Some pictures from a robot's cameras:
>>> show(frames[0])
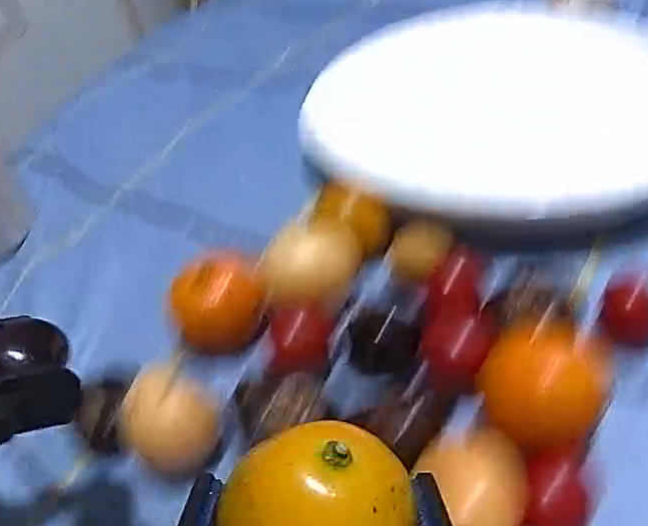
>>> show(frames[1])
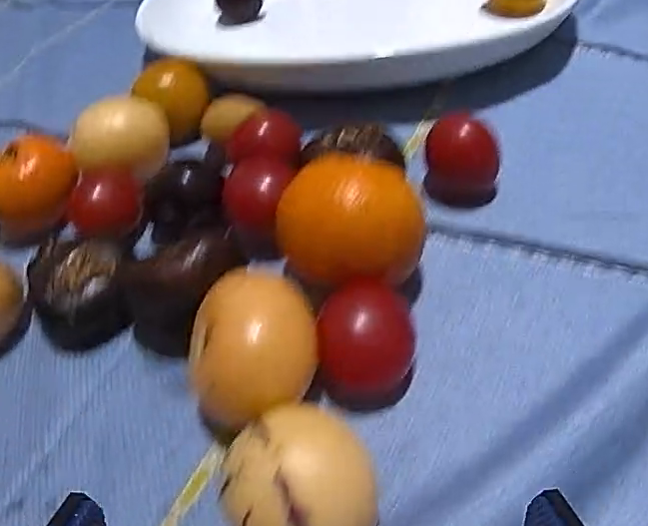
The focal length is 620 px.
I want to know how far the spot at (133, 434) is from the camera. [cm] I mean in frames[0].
about 22.8 cm
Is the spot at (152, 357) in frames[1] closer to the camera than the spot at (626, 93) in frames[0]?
yes
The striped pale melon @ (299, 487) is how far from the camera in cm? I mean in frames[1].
about 12.6 cm
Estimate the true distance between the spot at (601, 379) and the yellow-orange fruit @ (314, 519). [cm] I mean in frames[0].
about 13.6 cm
